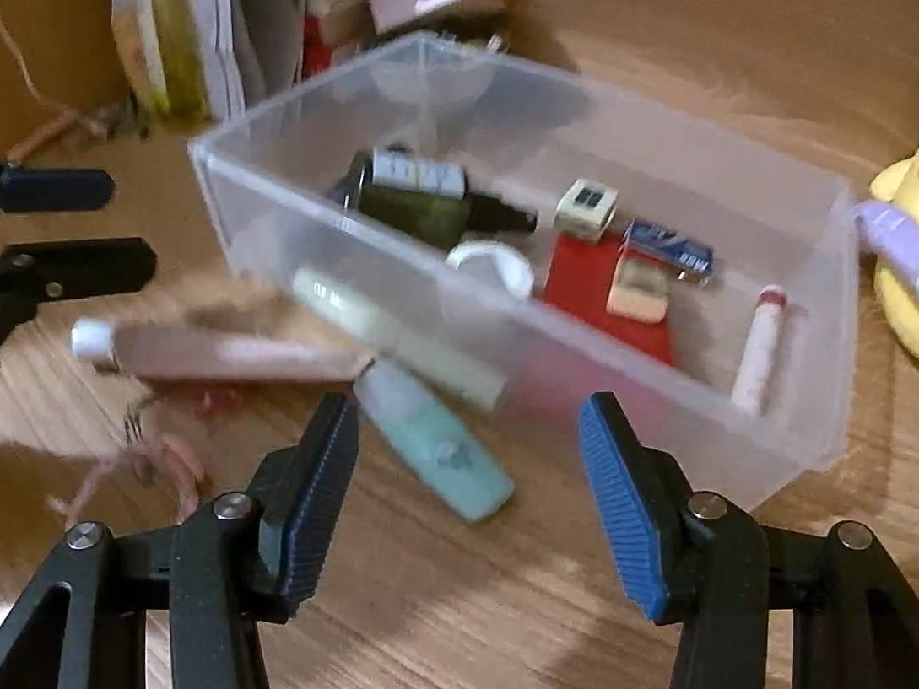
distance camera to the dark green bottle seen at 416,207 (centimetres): 22.3
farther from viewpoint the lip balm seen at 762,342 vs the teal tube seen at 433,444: lip balm
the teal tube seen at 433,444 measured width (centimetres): 2.6
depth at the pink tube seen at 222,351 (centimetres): 19.8
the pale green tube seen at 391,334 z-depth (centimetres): 20.1
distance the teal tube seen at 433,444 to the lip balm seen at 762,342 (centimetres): 15.0
